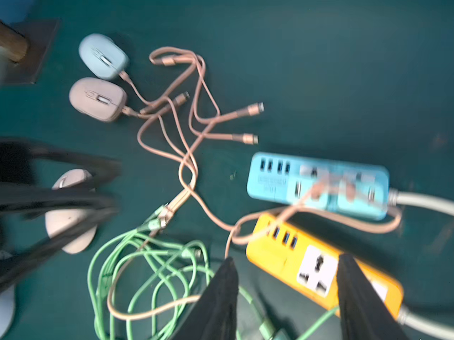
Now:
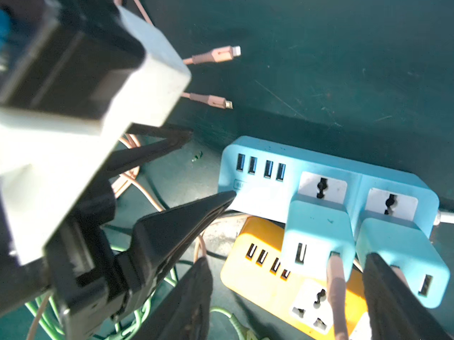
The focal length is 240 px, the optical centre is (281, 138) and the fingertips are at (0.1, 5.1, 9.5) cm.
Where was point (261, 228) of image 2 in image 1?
[275, 214]
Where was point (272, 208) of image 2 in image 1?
[282, 193]
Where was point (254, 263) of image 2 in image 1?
[270, 238]
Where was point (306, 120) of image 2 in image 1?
[304, 145]
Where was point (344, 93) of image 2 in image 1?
[328, 132]
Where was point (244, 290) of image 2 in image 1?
[263, 261]
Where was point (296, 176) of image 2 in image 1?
[296, 168]
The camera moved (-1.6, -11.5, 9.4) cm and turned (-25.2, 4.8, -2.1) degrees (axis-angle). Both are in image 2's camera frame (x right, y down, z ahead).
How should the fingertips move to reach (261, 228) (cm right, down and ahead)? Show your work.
Match in image 1: (275, 214)
Lens distortion: small
With the camera's turn undone = (275, 214) rotated by (25.2, -4.8, 2.1) degrees = (254, 105)
Shift in y = 105 - 228 = -123 px
Pixels from centre = 105 - 138 = -33 px
Depth = (focal length * move down - pixels from centre * move ahead) / shift = (240 * (-11.5) - (-33) * 9.4) / (-123) = (-2760 - (-310.2)) / (-123) = -2449.8 / (-123) = 19.9 cm
Right of the camera: about -1.7 cm
Down from the camera: about 7.0 cm
Offset = (right, down, depth) - fingertips = (-1.7, 7.0, 19.9) - (0.1, 5.1, 9.5) = (-1.8, 1.9, 10.4) cm
Between the fingers? no
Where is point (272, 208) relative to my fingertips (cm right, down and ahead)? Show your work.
Match in image 1: (282, 193)
Lens distortion: small
With the camera's turn undone = (282, 193) rotated by (25.2, -4.8, 2.1) degrees = (261, 85)
Shift in y = 85 - 208 = -123 px
Pixels from centre = 85 - 138 = -53 px
Depth = (focal length * move down - pixels from centre * move ahead) / shift = (240 * (-11.5) - (-53) * 9.4) / (-123) = (-2760 - (-498.2)) / (-123) = -2261.8 / (-123) = 18.4 cm
Right of the camera: about -0.7 cm
Down from the camera: about 5.0 cm
Offset = (right, down, depth) - fingertips = (-0.7, 5.0, 18.4) - (0.1, 5.1, 9.5) = (-0.8, -0.1, 8.9) cm
Between the fingers? no
